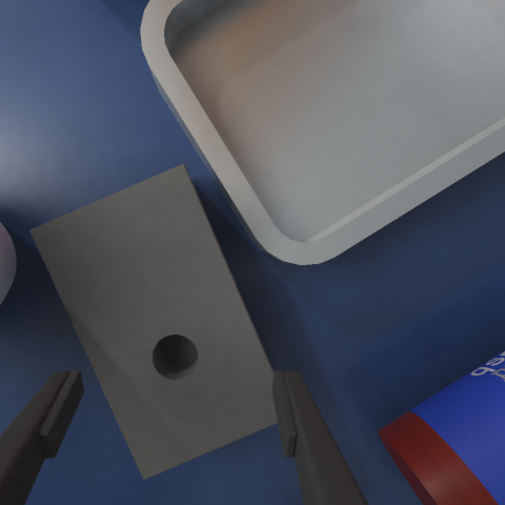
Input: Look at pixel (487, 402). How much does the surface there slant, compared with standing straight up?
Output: Around 13 degrees
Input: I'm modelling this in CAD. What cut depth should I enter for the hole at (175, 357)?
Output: Around 1.5 centimetres
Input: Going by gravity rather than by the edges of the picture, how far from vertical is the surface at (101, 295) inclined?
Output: Around 90 degrees
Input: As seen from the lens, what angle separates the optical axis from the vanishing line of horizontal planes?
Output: Around 84 degrees
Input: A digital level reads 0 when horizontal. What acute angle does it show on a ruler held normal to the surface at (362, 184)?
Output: Around 90 degrees
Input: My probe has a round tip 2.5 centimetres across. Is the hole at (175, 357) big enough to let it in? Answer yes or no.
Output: No
